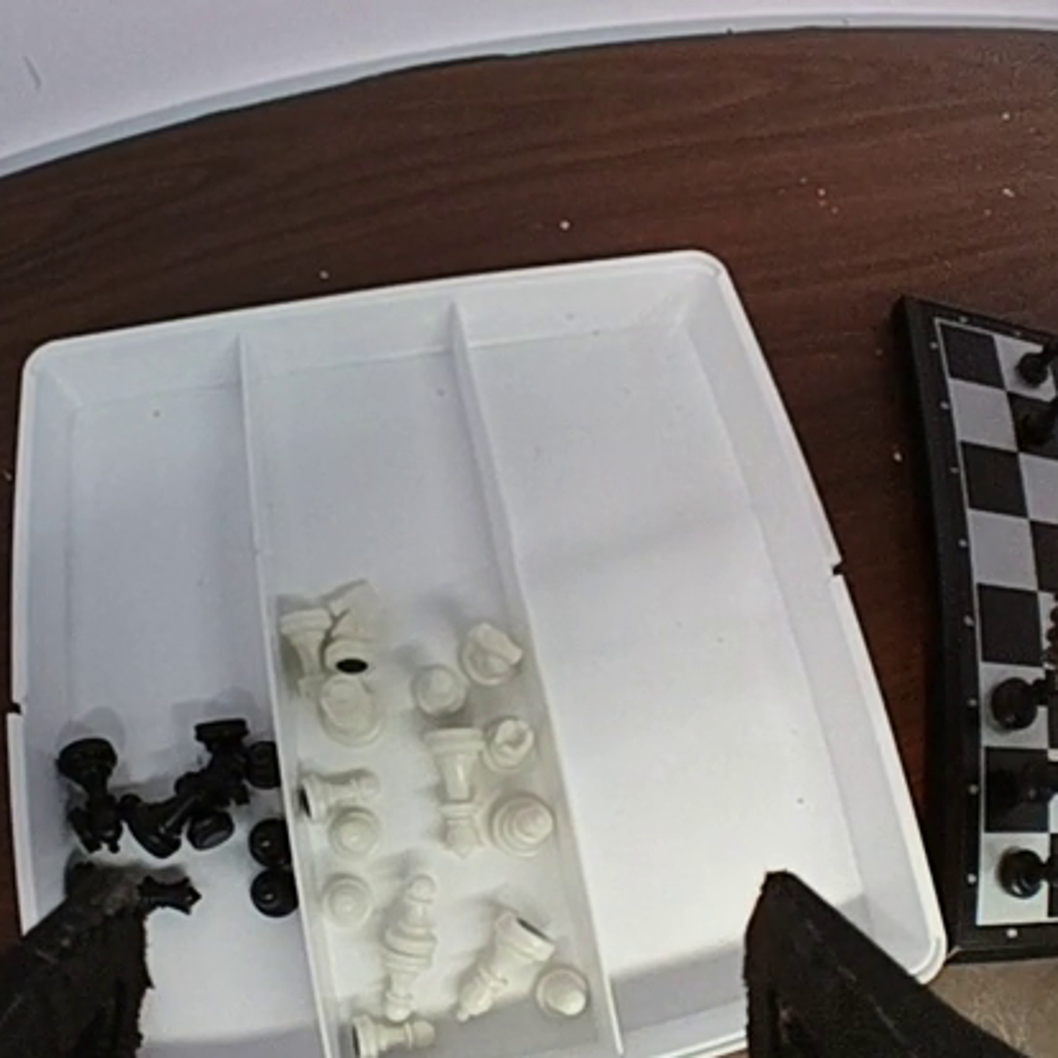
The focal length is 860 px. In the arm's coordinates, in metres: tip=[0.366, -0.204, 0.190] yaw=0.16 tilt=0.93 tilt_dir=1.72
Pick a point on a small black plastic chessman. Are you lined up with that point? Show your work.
Small black plastic chessman: at (1038, 364)
Spot straight below the gripper: (437, 920)
Gap right in the image ≈ 0.271 m
Gap up in the image ≈ 0.206 m
Image right, in the arm's axes = (cos(yaw), sin(yaw)) = (cos(0.16), sin(0.16)) = (0.987, 0.159)
Image up, in the arm's axes = (-sin(yaw), cos(yaw)) = (-0.159, 0.987)
Move = gap right × image right + gap up × image up = 0.271 × (0.987, 0.159) + 0.206 × (-0.159, 0.987) = (0.235, 0.246) m
Target = tip + move = (0.366, -0.204) + (0.235, 0.246) = (0.601, 0.042) m
Distance to move = √(0.235² + 0.246²) = 0.340 m
Lined up (within 0.02 m)? 0.340 ≥ 0.02, so no
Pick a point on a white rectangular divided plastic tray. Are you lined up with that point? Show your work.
White rectangular divided plastic tray: at (550, 453)
Spot straight below the gripper: (437, 920)
Gap right in the image ≈ 0.041 m
Gap up in the image ≈ 0.166 m
Image right, in the arm's axes = (cos(yaw), sin(yaw)) = (cos(0.16), sin(0.16)) = (0.987, 0.159)
Image up, in the arm's axes = (-sin(yaw), cos(yaw)) = (-0.159, 0.987)
Move = gap right × image right + gap up × image up = 0.041 × (0.987, 0.159) + 0.166 × (-0.159, 0.987) = (0.014, 0.170) m
Target = tip + move = (0.366, -0.204) + (0.014, 0.170) = (0.380, -0.034) m
Distance to move = √(0.014² + 0.170²) = 0.171 m
Lined up (within 0.02 m)? 0.171 ≥ 0.02, so no
